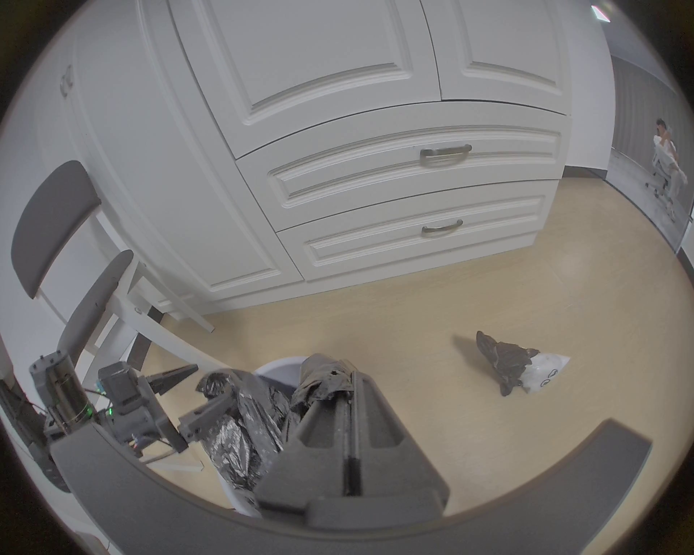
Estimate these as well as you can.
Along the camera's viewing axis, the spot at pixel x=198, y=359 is 28.5 centimeters out.
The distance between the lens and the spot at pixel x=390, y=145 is 29.5 centimeters.
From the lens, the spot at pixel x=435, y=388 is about 34.8 centimeters away.
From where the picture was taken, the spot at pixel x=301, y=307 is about 60.1 centimeters away.
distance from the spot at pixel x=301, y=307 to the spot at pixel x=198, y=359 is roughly 35.0 centimeters
